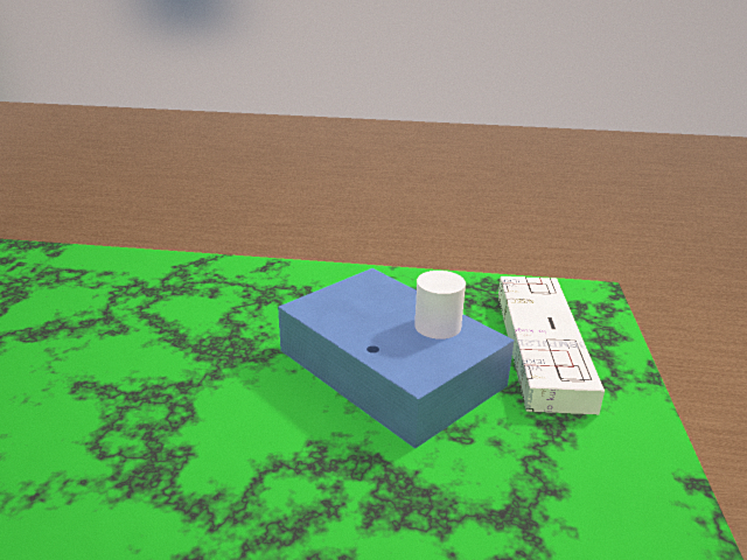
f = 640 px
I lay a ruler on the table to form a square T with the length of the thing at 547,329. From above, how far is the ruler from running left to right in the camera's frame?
2°
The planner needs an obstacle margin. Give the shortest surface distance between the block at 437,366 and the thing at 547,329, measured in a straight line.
0.4 inches
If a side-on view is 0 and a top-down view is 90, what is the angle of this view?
28°
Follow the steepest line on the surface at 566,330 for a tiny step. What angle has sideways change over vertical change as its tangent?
90°
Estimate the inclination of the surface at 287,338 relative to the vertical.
0°
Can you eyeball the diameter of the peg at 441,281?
1.4 inches
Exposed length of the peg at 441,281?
1.6 inches
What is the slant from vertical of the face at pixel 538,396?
0°
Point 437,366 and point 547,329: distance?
5.3 inches
